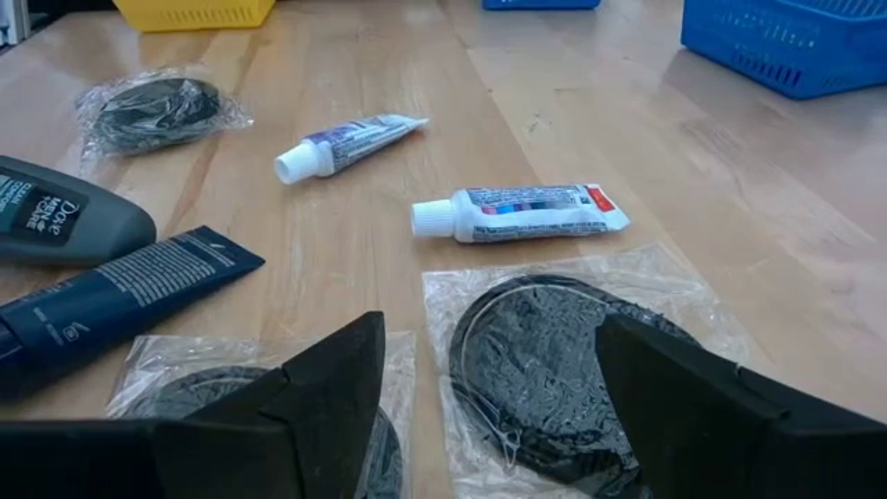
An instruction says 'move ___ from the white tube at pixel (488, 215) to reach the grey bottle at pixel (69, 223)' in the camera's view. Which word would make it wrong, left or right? Right.
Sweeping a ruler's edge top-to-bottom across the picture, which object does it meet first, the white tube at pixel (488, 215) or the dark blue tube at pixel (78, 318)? The white tube.
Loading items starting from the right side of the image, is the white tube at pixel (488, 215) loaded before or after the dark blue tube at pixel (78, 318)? Before.
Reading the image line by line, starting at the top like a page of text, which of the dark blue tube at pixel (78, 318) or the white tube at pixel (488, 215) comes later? The dark blue tube.
